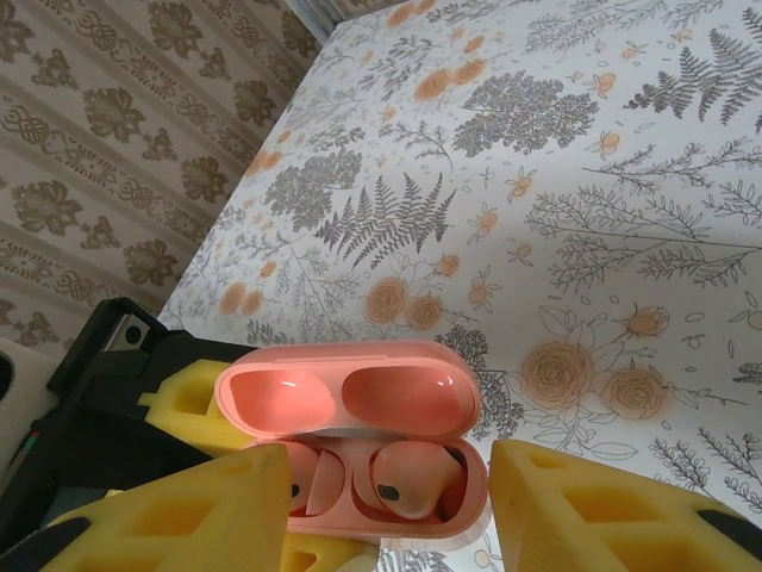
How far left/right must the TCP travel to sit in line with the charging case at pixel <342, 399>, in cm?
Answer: 1.0 cm to the left
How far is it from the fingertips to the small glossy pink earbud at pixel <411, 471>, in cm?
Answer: 0.5 cm
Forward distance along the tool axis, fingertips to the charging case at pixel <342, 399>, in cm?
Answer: 1.1 cm
